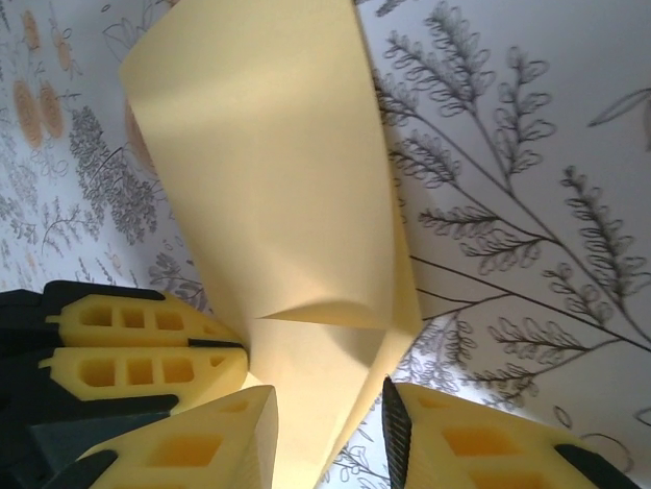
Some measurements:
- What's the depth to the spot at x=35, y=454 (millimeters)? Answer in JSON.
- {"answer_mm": 112}
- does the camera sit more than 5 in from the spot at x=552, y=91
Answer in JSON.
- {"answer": false}
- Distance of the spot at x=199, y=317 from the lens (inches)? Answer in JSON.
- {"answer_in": 6.2}
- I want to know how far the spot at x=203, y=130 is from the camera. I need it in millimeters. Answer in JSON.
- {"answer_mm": 136}
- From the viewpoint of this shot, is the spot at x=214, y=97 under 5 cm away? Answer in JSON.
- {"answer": false}
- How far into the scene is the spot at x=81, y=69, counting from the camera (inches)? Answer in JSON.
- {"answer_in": 7.3}
